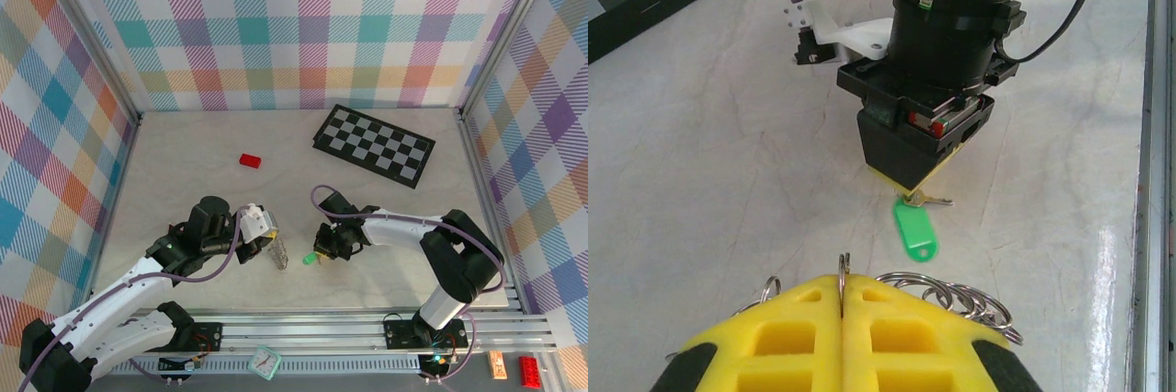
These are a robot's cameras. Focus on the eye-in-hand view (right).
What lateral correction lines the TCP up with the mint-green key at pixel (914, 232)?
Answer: 0.05 metres right
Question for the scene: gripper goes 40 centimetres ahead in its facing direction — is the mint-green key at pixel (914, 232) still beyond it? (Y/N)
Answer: N
